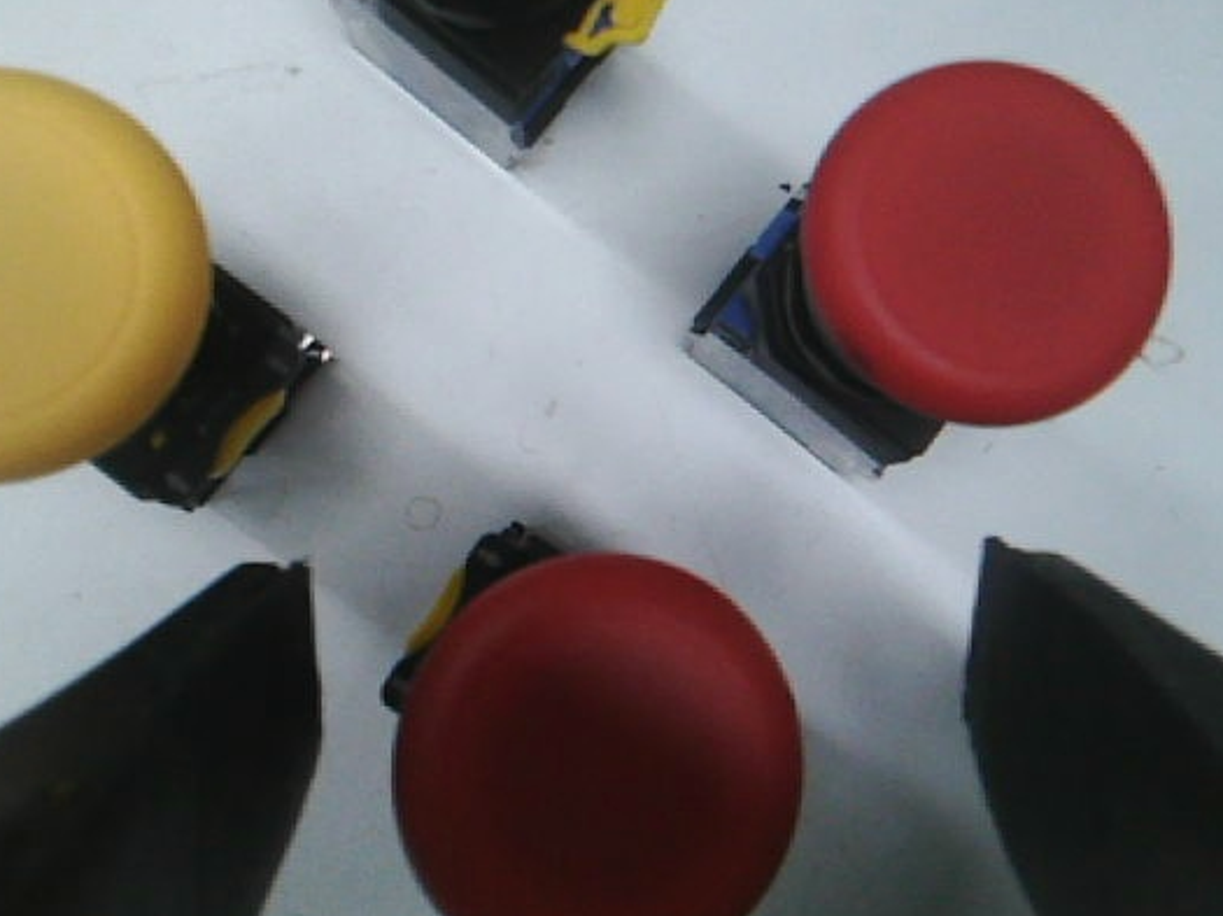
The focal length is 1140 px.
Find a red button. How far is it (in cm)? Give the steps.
Pixel: (988, 234)
Endpoints: (804, 243), (1168, 243)
Size in the image = 1168 - 804 = 364 px
True size ≈ 3.8 cm
Distance = focal length × true size / size in the image = 1140 × 3.8 / 364 = 11.9 cm
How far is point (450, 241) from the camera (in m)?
0.186
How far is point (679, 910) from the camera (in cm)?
10.5
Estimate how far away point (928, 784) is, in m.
0.185
